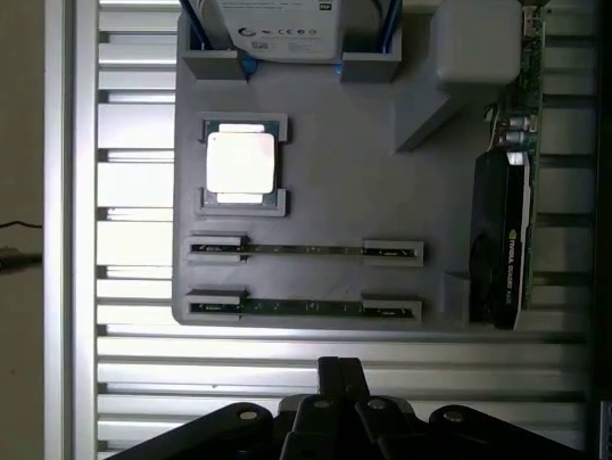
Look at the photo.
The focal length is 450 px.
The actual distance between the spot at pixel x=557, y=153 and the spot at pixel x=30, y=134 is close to 1252 mm.
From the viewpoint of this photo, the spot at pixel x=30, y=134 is 1161 mm away.
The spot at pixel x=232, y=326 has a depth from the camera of 300 mm.
